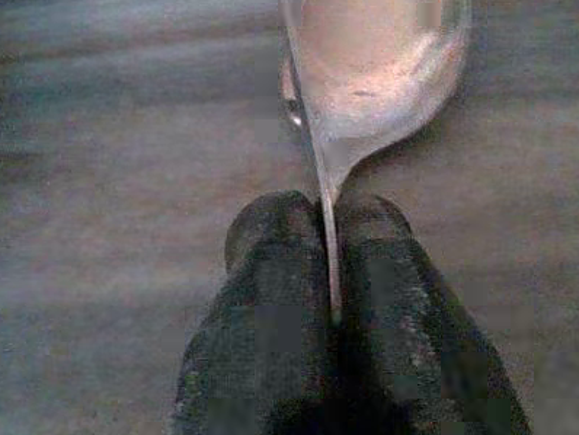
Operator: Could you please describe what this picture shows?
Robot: Two dark gripper fingers are holding a shiny spoon by its handle above a greyish-brown, faintly streaked surface.
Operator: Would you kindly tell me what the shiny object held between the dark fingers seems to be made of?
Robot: Shiny metal
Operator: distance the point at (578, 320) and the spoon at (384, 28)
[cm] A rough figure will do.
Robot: 8 centimeters.
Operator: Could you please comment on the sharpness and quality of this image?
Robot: The image is rather dim, grainy and soft, with little fine detail.
